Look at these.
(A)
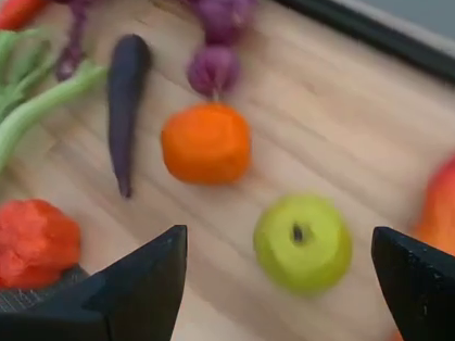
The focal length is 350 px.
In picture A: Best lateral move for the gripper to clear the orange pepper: right.
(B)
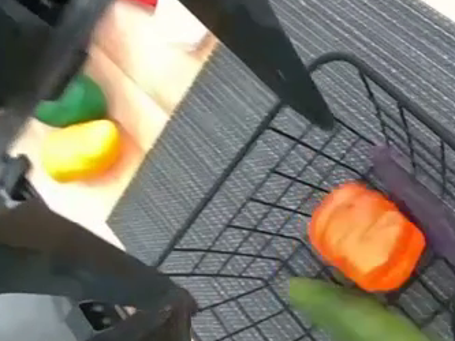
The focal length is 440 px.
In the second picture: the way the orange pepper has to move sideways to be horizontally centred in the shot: left.
